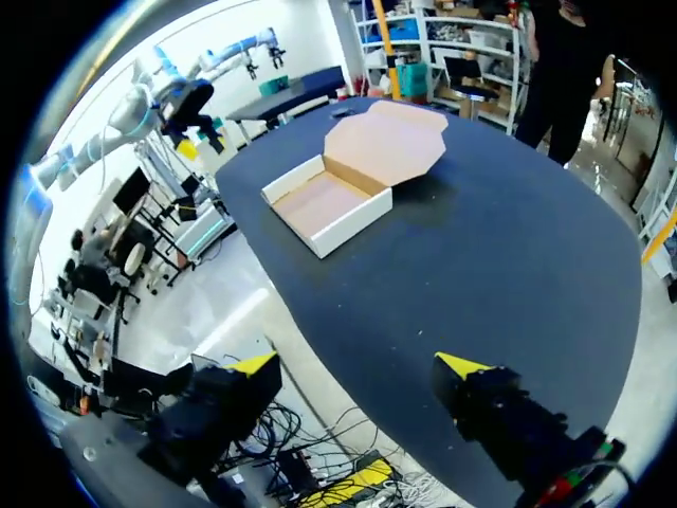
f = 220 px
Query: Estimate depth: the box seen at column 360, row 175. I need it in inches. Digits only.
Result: 13.7
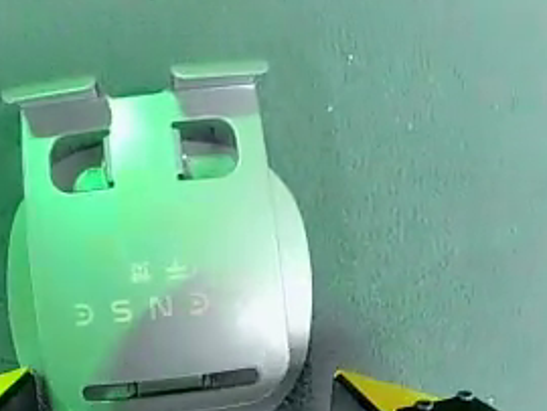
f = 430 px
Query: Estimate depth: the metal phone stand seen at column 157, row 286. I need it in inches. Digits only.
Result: 3.6
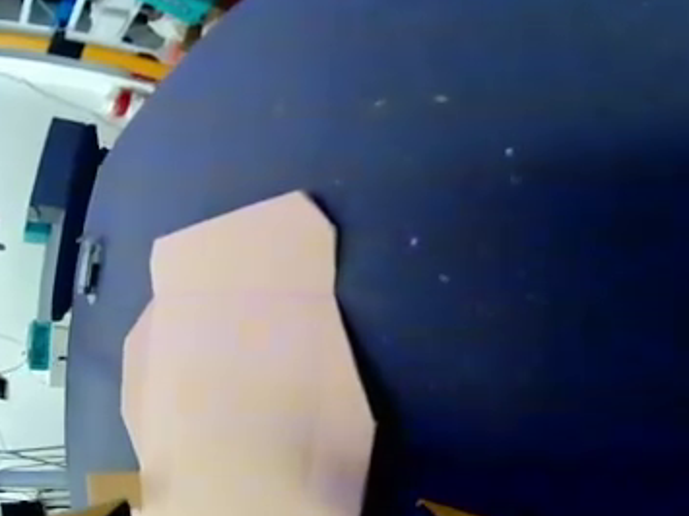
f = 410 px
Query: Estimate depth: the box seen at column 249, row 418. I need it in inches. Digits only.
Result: 6.6
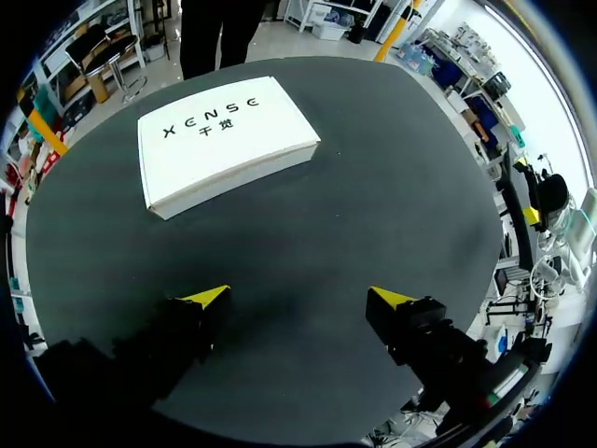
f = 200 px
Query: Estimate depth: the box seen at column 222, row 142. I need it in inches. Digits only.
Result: 7.1
